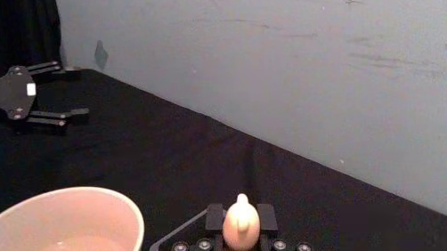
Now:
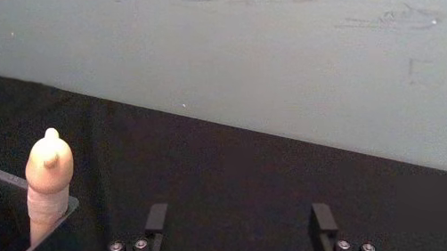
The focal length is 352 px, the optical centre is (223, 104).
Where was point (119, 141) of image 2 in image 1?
[279, 187]
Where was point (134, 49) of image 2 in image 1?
[302, 101]
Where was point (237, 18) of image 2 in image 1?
[419, 87]
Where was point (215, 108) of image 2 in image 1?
[377, 171]
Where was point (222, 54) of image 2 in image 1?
[394, 120]
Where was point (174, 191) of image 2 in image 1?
[332, 250]
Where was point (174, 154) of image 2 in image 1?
[332, 211]
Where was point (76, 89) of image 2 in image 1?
[238, 126]
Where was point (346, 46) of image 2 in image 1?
out of view
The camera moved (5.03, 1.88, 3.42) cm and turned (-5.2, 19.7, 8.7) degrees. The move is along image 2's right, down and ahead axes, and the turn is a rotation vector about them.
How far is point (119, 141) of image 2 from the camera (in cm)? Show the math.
Same point in image 1: (279, 187)
Lens distortion: small
Without the rotation = (279, 187) rotated by (5.2, -19.7, -8.7) degrees = (167, 154)
Shift in x = 167 − 119 = 48 px
Pixels from centre = 167 − 223 = -56 px
Depth = (focal length × move right − pixels from centre × move ahead) ÷ shift = (352 × 5.03 − (-56) × 3.42) ÷ 48 = (1770.56 − (-191.52)) ÷ 48 = 1962.08 ÷ 48 = 40.9 cm
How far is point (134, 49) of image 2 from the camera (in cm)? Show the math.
Same point in image 1: (302, 101)
Lens distortion: small
Without the rotation = (302, 101) rotated by (5.2, -19.7, -8.7) degrees = (176, 66)
Shift in x = 176 − 134 = 42 px
Pixels from centre = 176 − 223 = -47 px
Depth = (focal length × move right − pixels from centre × move ahead) ÷ shift = (352 × 5.03 − (-47) × 3.42) ÷ 42 = (1770.56 − (-160.74)) ÷ 42 = 1931.3 ÷ 42 = 46.0 cm
